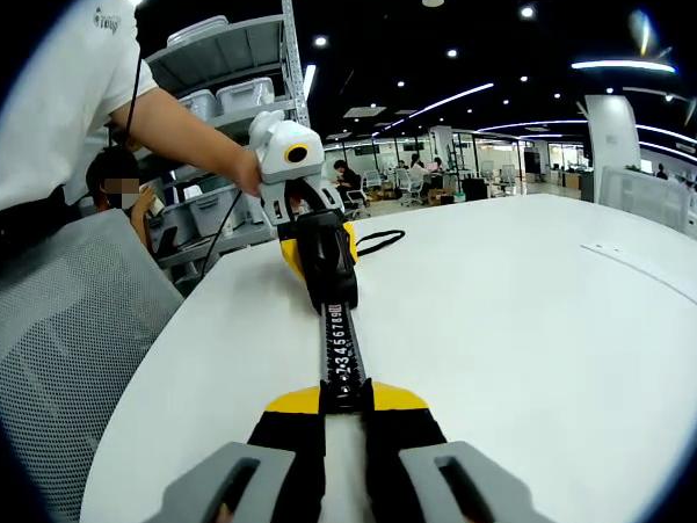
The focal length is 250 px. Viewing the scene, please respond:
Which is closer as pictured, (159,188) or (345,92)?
(159,188)

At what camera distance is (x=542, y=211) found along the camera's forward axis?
466 mm

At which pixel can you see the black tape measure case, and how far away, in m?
(324, 255), 0.210 m

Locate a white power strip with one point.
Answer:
(643, 270)

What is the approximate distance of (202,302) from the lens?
285 mm

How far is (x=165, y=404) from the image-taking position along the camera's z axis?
0.385 feet

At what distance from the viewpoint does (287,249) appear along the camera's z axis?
26.1 cm

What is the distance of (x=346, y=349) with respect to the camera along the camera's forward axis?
0.147 meters

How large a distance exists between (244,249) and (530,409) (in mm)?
577

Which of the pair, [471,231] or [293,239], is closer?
[293,239]

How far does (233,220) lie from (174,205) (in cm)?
37.2

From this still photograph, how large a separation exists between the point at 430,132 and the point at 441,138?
37.3 cm

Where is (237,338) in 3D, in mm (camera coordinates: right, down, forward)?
(-100, 68, 196)

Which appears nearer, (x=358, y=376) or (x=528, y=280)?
(x=358, y=376)

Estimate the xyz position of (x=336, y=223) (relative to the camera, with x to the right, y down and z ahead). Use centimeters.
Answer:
(-1.1, -3.6, 22.6)

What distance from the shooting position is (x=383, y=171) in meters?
5.527

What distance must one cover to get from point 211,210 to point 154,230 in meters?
0.387

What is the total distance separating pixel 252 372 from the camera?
151 mm

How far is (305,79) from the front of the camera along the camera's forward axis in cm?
279.7
